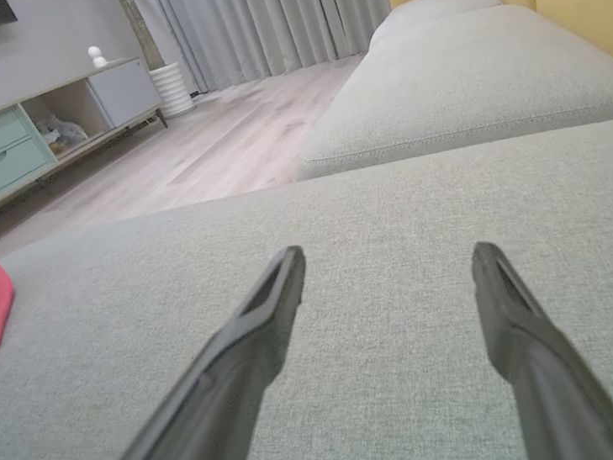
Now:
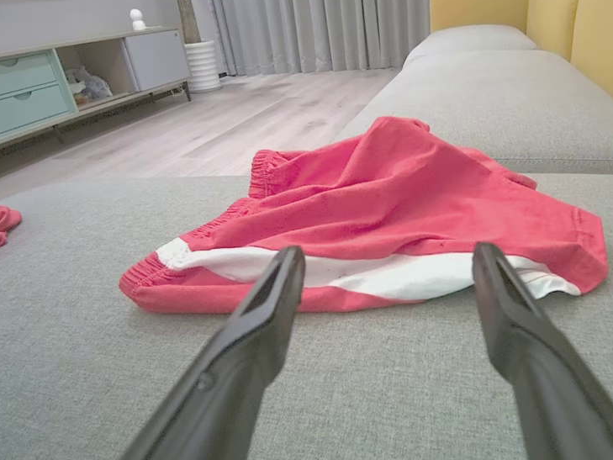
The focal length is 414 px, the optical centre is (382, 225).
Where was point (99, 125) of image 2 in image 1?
[82, 170]
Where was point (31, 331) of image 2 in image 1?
[1, 418]
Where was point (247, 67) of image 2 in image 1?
[217, 81]
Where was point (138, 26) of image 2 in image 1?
[99, 63]
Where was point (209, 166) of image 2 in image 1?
[196, 190]
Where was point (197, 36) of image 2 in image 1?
[160, 60]
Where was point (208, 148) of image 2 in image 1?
[192, 171]
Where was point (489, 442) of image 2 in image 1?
out of view
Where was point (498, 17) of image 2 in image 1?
out of view
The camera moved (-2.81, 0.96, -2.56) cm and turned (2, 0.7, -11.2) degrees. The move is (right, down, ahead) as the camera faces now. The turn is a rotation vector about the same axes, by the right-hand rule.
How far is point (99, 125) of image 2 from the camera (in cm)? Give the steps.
In image 1: (82, 170)
Lens distortion: small
Without the rotation = (82, 170) rotated by (-2, -0.7, 11.2) degrees = (91, 126)
Disparity in x = 91 − 99 = -8 px, too small to triangulate
Depth ≈ 253.6 cm
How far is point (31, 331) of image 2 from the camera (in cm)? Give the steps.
In image 1: (1, 418)
Lens distortion: too large to triangulate
Depth ≈ 26.9 cm
